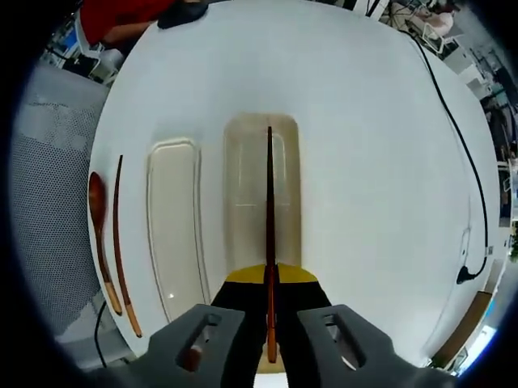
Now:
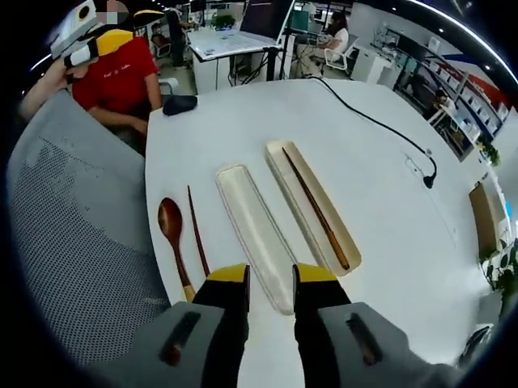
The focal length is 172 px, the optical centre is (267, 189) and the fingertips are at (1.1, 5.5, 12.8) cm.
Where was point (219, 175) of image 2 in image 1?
[157, 149]
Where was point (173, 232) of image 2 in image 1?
[97, 215]
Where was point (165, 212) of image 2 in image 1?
[91, 190]
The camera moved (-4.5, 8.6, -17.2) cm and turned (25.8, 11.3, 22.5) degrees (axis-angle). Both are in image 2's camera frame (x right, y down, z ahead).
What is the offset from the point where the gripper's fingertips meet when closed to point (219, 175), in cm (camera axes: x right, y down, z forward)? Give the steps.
In image 1: (157, 149)
Lens distortion: too large to triangulate
Estimated depth ≈ 27.9 cm
Right of the camera ≈ -8.0 cm
Down from the camera ≈ -2.4 cm
From the fingertips = (right, down, depth) − fingertips = (-8.0, -2.4, 27.9) − (1.1, 5.5, 12.8) = (-9.1, -7.9, 15.1) cm
If I closed now, would that point be between the fingertips? no
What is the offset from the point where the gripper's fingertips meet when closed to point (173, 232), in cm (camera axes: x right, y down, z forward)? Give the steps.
In image 1: (97, 215)
Lens distortion: too large to triangulate
Estimated depth ≈ 21.3 cm
Right of the camera ≈ -13.4 cm
Down from the camera ≈ 6.1 cm
From the fingertips = (right, down, depth) − fingertips = (-13.4, 6.1, 21.3) − (1.1, 5.5, 12.8) = (-14.5, 0.6, 8.5) cm
If I closed now, would that point be between the fingertips? no
